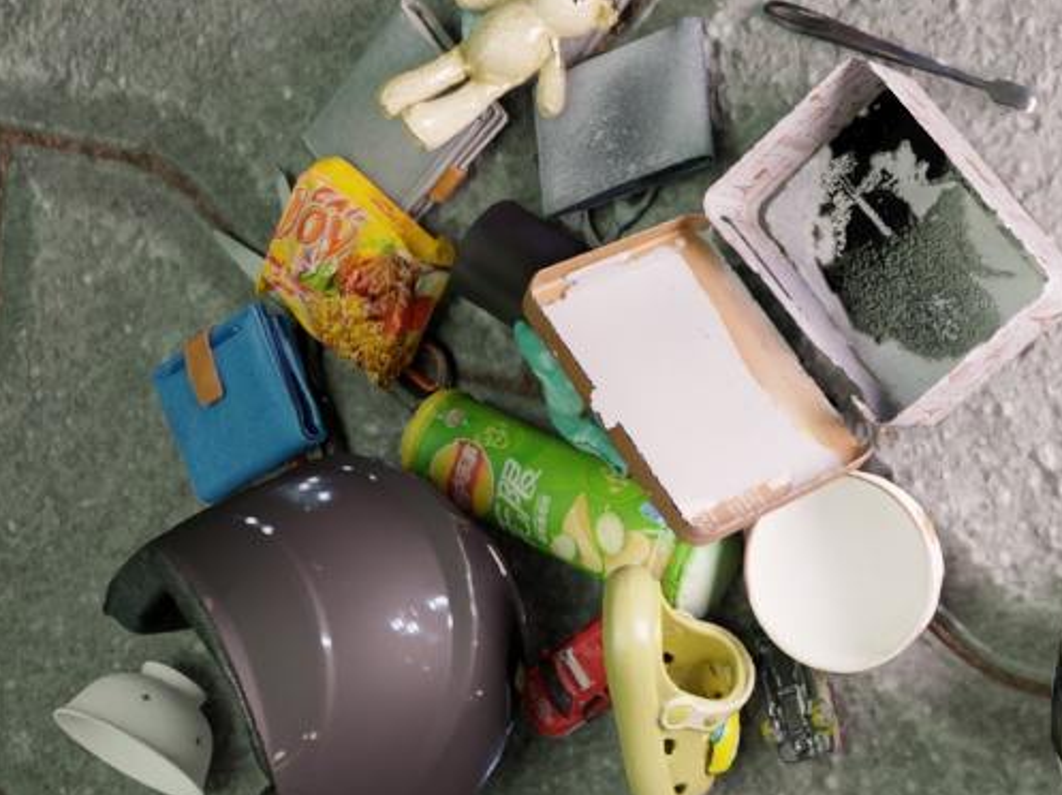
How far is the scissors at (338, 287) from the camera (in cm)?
132.1
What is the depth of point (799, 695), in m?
1.132
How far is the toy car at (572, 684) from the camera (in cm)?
121.2
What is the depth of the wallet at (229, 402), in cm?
133.7
